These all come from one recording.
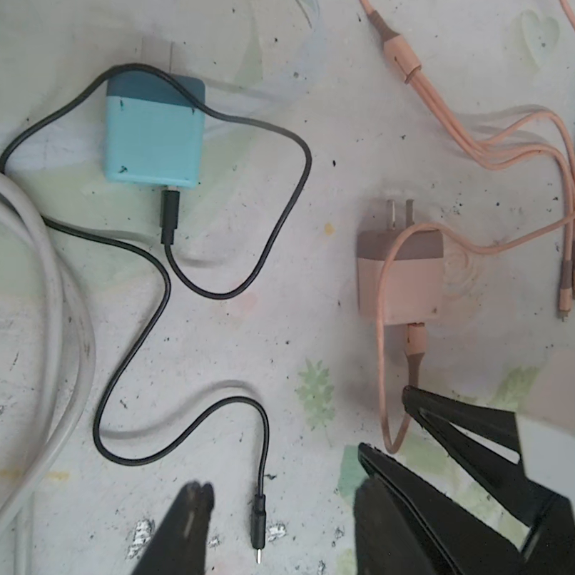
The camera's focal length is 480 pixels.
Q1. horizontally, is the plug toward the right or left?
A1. Right

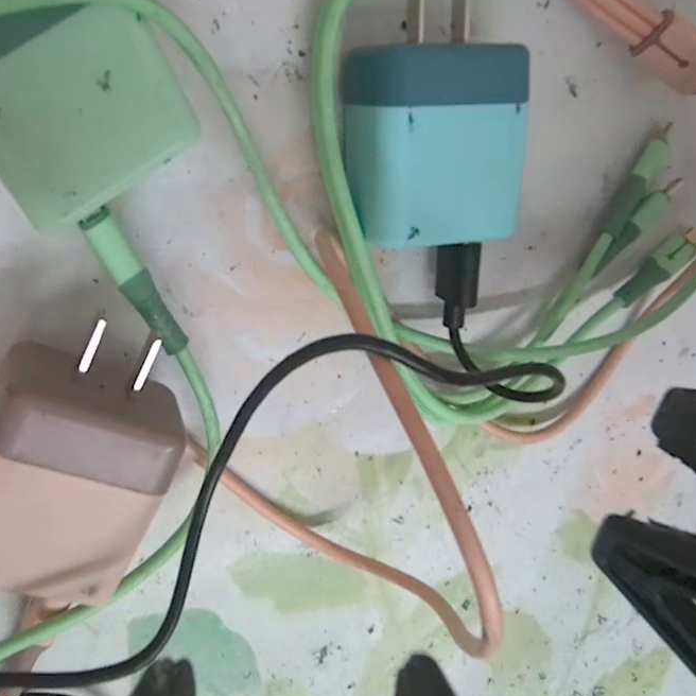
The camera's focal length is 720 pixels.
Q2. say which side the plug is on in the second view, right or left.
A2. Left

